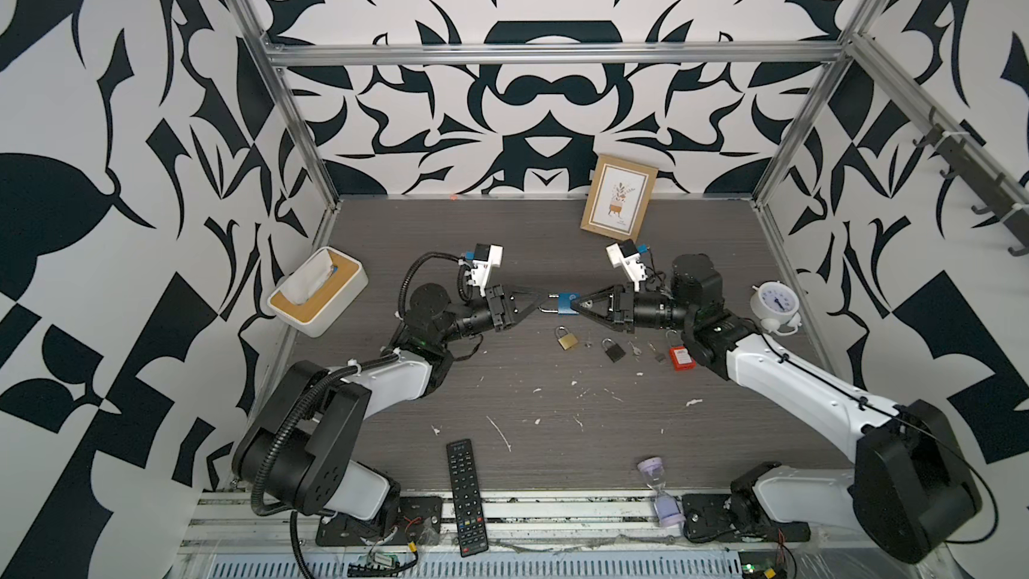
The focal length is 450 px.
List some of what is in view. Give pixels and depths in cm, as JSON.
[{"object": "blue padlock", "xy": [568, 303], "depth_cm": 74.8}, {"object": "brass padlock", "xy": [568, 341], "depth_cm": 97.5}, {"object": "aluminium base rail", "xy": [567, 519], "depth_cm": 77.0}, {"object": "white cable duct", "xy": [256, 568], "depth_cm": 71.3}, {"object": "black remote control", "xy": [469, 516], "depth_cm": 74.8}, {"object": "wooden picture frame", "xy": [619, 195], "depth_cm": 111.7}]
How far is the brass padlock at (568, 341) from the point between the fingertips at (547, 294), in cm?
25.3
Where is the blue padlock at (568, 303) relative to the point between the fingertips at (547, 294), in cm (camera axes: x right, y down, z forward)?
3.4, 1.3, -1.4
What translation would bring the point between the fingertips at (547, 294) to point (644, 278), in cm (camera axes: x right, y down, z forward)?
15.7, -2.9, -2.3
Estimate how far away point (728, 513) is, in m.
0.745
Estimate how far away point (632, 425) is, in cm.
85.9
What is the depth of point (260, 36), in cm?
91.8
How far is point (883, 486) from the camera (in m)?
0.426
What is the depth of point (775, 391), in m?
0.549
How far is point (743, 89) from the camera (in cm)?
105.4
